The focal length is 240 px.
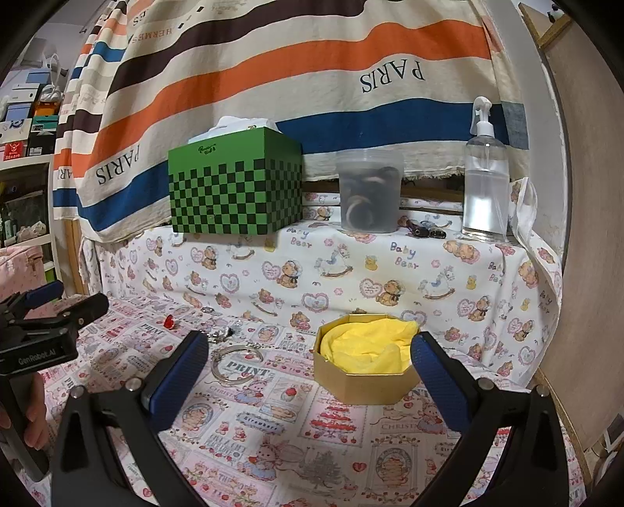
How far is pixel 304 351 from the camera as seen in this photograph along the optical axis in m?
0.284

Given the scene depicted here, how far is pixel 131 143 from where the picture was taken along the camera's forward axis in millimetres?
323

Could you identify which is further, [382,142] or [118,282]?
[118,282]

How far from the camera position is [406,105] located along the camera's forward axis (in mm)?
262

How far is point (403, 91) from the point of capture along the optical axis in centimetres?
25.3

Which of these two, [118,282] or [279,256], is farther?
[118,282]

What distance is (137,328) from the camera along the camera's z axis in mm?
290

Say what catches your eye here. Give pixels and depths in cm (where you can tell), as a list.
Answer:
- silver bangle (233, 362)
- gold octagonal box (362, 379): 18.5 cm

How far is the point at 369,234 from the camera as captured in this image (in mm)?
276

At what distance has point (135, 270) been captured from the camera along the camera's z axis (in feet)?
1.344

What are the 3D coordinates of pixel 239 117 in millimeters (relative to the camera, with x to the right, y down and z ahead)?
(-126, -260, 354)

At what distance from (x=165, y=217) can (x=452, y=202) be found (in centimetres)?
50.9

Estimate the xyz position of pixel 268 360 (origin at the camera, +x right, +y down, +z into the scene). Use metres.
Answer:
(-0.049, 0.115, 0.262)

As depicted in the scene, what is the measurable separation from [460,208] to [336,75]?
292mm

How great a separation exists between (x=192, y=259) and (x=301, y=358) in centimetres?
23.0

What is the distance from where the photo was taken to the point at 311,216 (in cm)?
39.4

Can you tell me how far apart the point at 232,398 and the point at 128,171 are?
0.441 meters

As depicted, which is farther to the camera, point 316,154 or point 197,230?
point 316,154
